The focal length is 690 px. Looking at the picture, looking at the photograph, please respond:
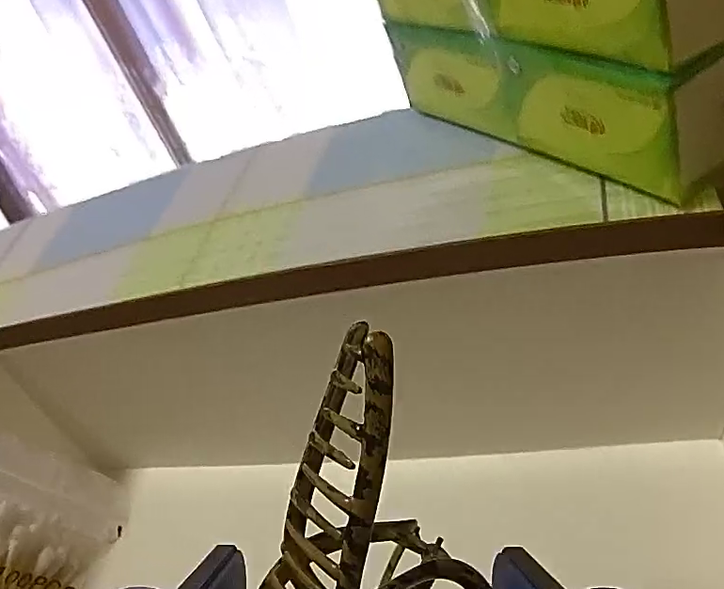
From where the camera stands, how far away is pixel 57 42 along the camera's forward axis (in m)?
1.407

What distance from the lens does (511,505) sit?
27.8 centimetres

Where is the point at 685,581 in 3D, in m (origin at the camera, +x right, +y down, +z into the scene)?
(0.121, 0.103, 0.225)

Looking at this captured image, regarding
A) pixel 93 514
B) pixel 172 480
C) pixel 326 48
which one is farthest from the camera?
pixel 326 48

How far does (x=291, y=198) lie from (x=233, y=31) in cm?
102.9

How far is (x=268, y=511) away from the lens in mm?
320

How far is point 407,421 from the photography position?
293mm

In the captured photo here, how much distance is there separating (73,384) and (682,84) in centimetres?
34.4

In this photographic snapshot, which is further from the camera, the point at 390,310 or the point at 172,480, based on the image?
the point at 172,480

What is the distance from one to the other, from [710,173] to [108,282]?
44.6 centimetres

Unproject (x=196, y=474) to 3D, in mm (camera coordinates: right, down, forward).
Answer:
(-87, 93, 353)

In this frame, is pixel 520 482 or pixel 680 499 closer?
pixel 680 499

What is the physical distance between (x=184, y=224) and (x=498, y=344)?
380 mm

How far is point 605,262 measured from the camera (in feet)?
0.713

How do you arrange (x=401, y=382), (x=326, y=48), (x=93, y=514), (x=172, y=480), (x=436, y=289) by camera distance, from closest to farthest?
1. (x=93, y=514)
2. (x=436, y=289)
3. (x=401, y=382)
4. (x=172, y=480)
5. (x=326, y=48)

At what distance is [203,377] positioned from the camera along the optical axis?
0.300 metres

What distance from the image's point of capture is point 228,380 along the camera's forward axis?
299 millimetres

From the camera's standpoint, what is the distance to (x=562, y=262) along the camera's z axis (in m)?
0.221

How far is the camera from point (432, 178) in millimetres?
487

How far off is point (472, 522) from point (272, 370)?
105mm

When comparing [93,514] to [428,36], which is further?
[428,36]

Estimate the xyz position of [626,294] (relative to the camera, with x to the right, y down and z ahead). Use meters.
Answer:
(0.088, -0.002, 0.224)

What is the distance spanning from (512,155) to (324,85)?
1.084 m
